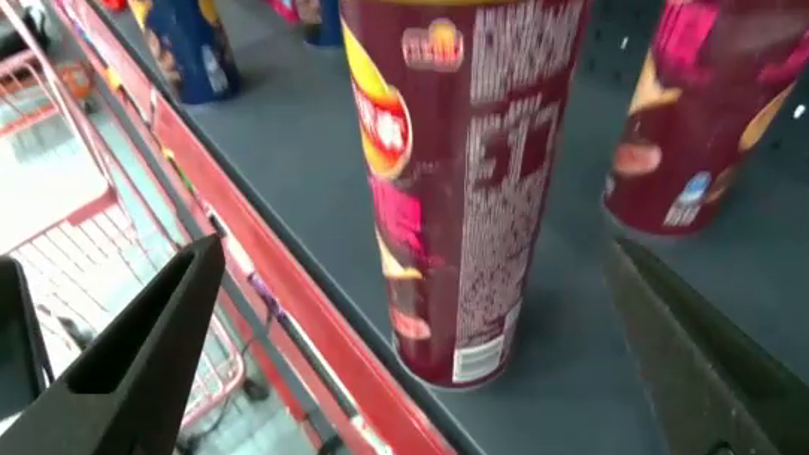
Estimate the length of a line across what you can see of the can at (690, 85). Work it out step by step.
Real span ≈ 6.9 cm
Edge pixels: (647, 58), (765, 131)
Apparent span = √((765 − 647)² + (131 − 58)²) = 139 px
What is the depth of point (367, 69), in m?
0.12
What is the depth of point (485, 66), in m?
0.11
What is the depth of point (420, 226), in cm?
15.6
